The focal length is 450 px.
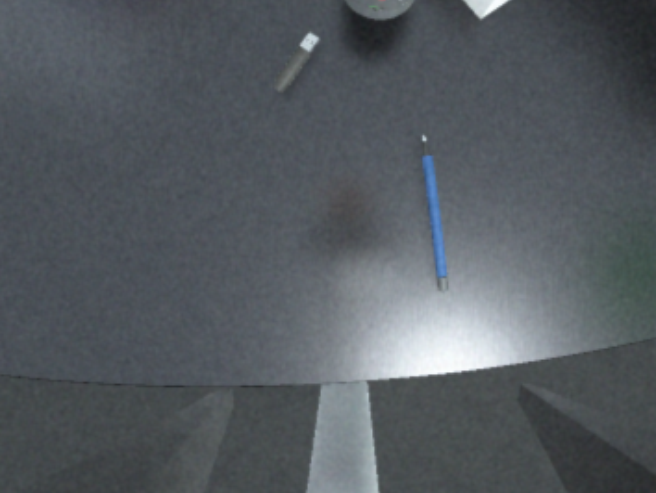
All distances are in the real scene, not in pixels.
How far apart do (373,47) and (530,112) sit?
0.399ft

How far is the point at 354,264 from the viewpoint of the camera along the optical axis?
0.309 metres

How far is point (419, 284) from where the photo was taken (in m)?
0.308

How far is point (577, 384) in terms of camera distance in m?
1.015

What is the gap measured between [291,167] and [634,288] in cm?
28.1

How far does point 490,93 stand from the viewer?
292 millimetres

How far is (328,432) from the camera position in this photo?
0.605 meters

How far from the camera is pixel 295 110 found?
11.79 inches

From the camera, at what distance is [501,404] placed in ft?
3.373

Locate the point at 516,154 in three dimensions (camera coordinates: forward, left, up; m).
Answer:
(0.296, -0.132, 0.064)

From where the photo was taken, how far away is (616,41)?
28.2 centimetres

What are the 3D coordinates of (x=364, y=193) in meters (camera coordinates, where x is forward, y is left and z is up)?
(0.303, -0.024, 0.036)

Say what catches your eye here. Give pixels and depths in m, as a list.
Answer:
- pen (434, 217): 0.296 m
- plug (295, 63): 0.286 m
